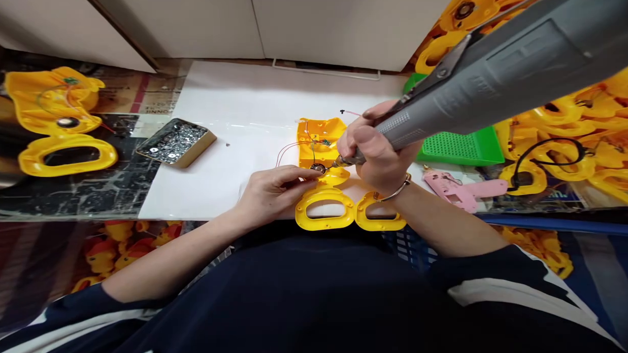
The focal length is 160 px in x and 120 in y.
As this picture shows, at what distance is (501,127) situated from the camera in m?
0.28

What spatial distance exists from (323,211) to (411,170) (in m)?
0.19

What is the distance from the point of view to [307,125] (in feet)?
0.80

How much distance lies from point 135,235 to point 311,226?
1.02 metres

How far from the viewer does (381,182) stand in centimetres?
16.8

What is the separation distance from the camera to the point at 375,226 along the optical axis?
9.32 inches

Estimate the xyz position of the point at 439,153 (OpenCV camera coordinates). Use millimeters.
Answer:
(230, -56, 298)

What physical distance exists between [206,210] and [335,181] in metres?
0.20

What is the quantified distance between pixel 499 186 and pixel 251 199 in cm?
38.5

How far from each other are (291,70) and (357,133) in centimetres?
35.0

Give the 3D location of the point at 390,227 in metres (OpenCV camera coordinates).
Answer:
(0.114, 0.101, 0.244)

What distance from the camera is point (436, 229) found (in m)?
0.20

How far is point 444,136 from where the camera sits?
12.25 inches

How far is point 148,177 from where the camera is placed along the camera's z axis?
0.25 m

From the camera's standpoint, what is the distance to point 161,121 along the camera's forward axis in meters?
0.28

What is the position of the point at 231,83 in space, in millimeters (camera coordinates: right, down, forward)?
(-161, -241, 320)

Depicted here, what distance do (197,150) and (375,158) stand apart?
266 millimetres

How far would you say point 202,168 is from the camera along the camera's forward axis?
0.26 meters
